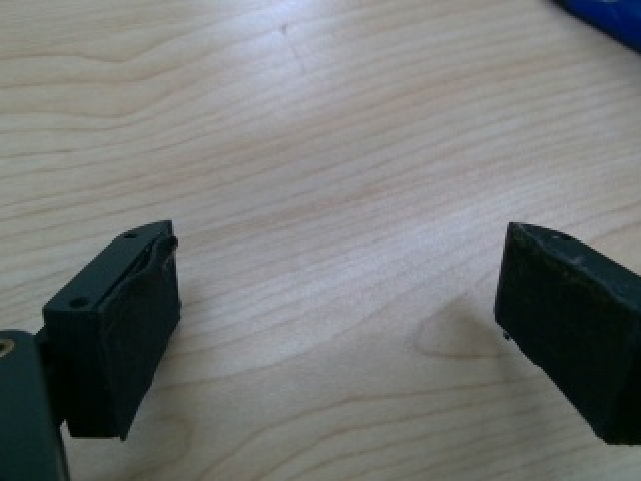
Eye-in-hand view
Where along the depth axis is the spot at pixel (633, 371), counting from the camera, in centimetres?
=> 6.4 centimetres.
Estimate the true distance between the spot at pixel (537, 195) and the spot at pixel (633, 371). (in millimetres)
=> 73 millimetres.
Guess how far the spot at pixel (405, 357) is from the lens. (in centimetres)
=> 10.3 centimetres.
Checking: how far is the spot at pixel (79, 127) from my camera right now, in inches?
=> 5.0 inches.
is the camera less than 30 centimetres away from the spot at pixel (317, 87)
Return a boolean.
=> True
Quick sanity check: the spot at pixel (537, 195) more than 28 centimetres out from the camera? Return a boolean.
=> False
